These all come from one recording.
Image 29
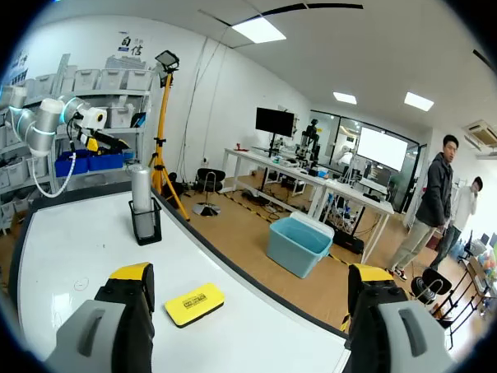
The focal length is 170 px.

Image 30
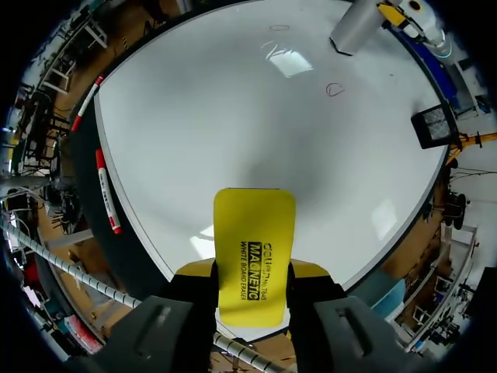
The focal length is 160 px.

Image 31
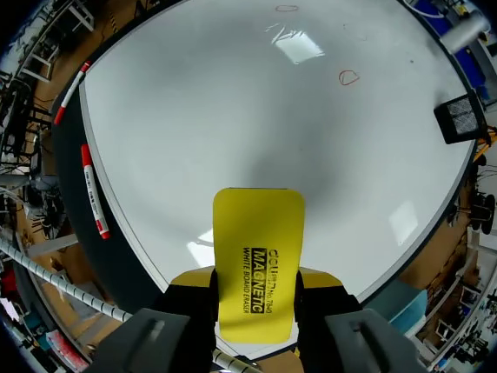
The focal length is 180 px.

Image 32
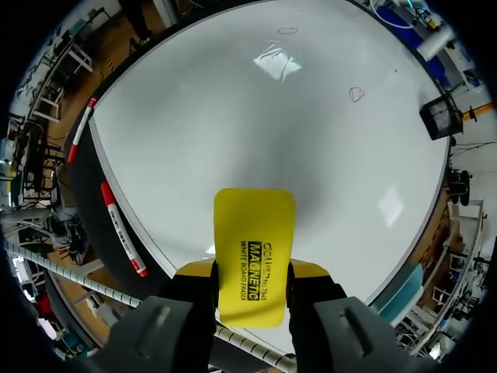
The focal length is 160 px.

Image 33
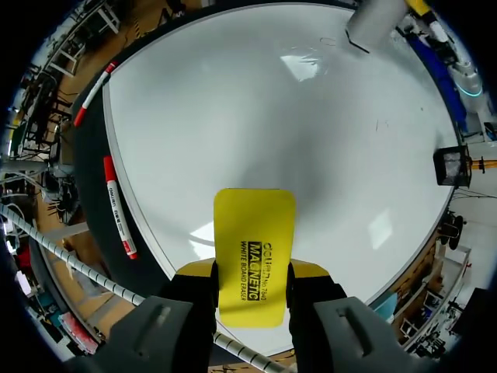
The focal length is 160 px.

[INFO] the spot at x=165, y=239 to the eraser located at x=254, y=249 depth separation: 0.08 m
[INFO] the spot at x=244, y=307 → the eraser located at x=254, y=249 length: 0.04 m
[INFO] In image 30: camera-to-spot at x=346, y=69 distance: 0.19 m
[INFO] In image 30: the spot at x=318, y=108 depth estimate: 0.19 m
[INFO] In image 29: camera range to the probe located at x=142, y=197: 0.35 m
